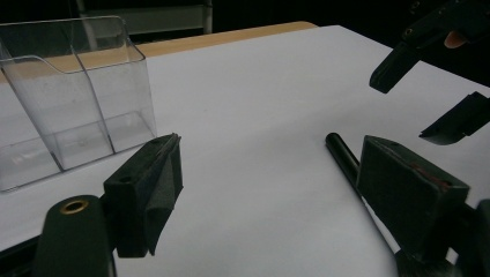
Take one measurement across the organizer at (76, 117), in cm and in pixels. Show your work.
Actual size ≈ 11.9 cm
Edge pixels: (67, 19), (78, 166)
Size in pixels = √((78 - 67)² + (166 - 19)²) = 147 px
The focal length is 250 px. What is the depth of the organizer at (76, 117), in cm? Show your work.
Distance from the camera = focal length · actual size / size in pixels = 250 · 11.9 / 147 = 20.2 cm
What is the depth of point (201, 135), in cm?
26.2
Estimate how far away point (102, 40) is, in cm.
21.6
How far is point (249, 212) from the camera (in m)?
0.20
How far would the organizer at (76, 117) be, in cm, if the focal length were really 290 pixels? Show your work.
Distance from the camera = focal length · actual size / size in pixels = 290 · 11.9 / 147 = 23.5 cm
